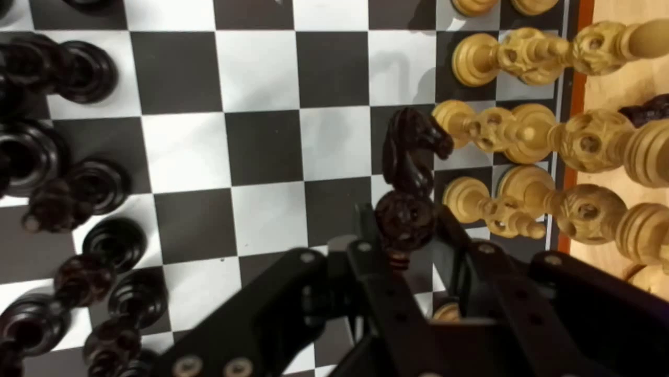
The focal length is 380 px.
<question>Find the distance between the surface at 165,257 and the camera.
Options: 0.129 metres | 0.205 metres</question>
<answer>0.205 metres</answer>
<question>Roughly how far is the surface at 306,264 from the surface at 165,257 in the actual scene?
Options: 0.266 metres | 0.123 metres | 0.057 metres | 0.026 metres</question>
<answer>0.123 metres</answer>
<question>Tell me the distance between the surface at 176,23 and the surface at 92,108.
Options: 0.058 metres | 0.116 metres</question>
<answer>0.058 metres</answer>
<question>Camera-to-surface at 92,108 range?
Options: 0.074 metres | 0.117 metres | 0.291 metres | 0.185 metres</question>
<answer>0.185 metres</answer>
<question>Estimate depth: the surface at 306,264.
Options: 0.160 metres | 0.081 metres | 0.114 metres</question>
<answer>0.114 metres</answer>
<question>camera to the surface at 546,305 distance pls
Options: 0.027 metres | 0.050 metres | 0.093 metres</question>
<answer>0.093 metres</answer>
